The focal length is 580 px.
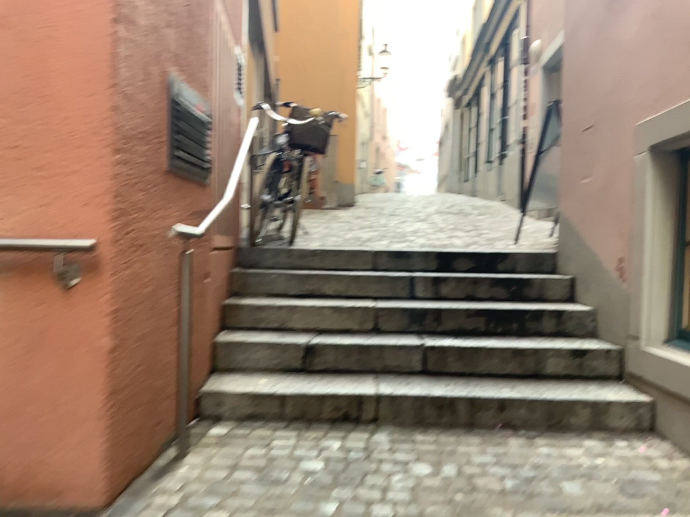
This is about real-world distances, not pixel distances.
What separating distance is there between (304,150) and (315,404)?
247 centimetres

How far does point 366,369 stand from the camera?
2996 mm

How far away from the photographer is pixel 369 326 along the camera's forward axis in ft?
10.9

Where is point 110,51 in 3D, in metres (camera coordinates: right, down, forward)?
(-0.71, -0.65, 1.80)

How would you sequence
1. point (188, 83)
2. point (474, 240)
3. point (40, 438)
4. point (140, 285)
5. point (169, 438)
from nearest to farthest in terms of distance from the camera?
point (40, 438) < point (140, 285) < point (169, 438) < point (188, 83) < point (474, 240)

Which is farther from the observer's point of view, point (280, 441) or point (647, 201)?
point (647, 201)

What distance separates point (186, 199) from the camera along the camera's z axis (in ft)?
8.18

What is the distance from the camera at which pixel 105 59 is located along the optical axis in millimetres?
1790

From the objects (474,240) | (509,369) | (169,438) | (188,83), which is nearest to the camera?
(169,438)

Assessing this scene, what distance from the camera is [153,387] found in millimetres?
2141

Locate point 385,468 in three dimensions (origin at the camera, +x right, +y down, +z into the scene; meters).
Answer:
(0.17, 0.78, 2.15)

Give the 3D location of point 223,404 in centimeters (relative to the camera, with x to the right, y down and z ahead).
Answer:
(-54, 68, 269)

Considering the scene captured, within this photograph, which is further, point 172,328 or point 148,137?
point 172,328

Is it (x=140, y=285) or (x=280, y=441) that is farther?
(x=280, y=441)

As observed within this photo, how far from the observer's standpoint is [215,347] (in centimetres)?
314

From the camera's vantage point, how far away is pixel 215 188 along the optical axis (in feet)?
10.3

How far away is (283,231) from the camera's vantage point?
4469 mm

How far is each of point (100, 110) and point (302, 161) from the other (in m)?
2.90

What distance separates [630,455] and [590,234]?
140 cm

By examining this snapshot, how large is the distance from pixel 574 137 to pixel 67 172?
3036mm

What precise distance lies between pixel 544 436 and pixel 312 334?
52.7 inches

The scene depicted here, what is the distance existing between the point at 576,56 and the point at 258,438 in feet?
9.85

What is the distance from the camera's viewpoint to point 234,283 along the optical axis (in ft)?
12.2
